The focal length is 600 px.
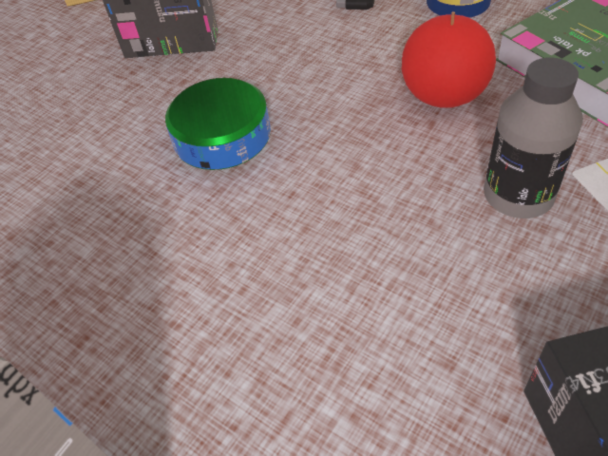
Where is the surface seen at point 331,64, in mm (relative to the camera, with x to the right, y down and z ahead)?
(26, -157, 574)

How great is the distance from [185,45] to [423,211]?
0.31 m

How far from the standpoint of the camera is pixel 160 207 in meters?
0.48

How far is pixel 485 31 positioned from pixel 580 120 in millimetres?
136

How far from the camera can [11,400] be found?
0.617 feet

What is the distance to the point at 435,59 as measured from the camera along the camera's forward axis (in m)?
0.47

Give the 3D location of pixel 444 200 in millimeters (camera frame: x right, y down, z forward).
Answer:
(106, -21, 454)

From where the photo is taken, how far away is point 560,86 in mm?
358

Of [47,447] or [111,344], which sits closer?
[47,447]

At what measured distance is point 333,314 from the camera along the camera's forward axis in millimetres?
400

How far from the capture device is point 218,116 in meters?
0.49

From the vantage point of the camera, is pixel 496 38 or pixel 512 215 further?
pixel 496 38

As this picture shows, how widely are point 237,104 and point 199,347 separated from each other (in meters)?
0.21

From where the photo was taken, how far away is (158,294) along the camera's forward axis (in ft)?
1.39

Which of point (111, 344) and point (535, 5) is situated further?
point (535, 5)

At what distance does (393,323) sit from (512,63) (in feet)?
0.95

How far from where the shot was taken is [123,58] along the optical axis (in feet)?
2.01
